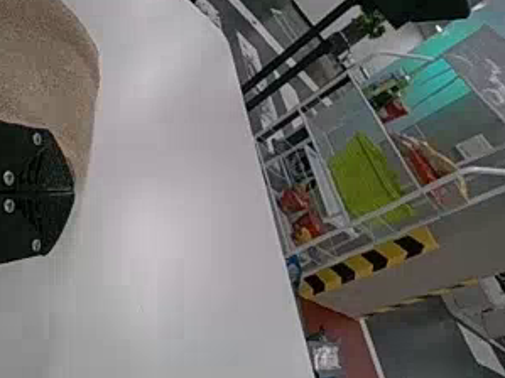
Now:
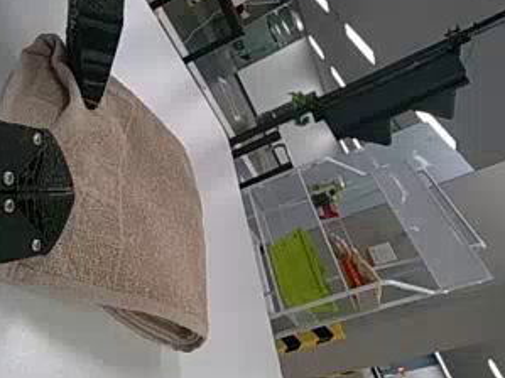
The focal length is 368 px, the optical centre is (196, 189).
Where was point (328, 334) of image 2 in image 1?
[417, 246]
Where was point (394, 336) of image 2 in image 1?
[503, 239]
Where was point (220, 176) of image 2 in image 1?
[200, 68]
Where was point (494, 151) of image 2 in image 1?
out of view
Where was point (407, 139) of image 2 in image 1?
[499, 3]
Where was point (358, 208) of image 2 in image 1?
[437, 105]
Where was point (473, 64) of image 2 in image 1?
out of view
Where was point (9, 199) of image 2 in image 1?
on the gripper
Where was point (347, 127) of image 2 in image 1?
[405, 10]
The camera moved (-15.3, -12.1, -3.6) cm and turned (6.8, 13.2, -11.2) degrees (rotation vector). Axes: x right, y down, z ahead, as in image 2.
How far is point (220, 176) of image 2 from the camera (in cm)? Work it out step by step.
Same point in image 1: (200, 68)
Lens distortion: small
Without the rotation = (200, 68) rotated by (-6.8, -13.2, 11.2) degrees = (135, 108)
Parallax in x = 135 - 220 = -85 px
Pixels from centre = 135 - 196 = -61 px
Depth = (focal length * move right - pixels from centre * move ahead) / parallax = (368 * (-15.3) - (-61) * (-3.6)) / (-85) = (-5630.4 - 219.6) / (-85) = -5850 / (-85) = 68.8 cm
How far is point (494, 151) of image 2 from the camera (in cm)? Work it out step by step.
Same point in image 1: out of view, so can't triangulate
Depth ≈ 370.6 cm
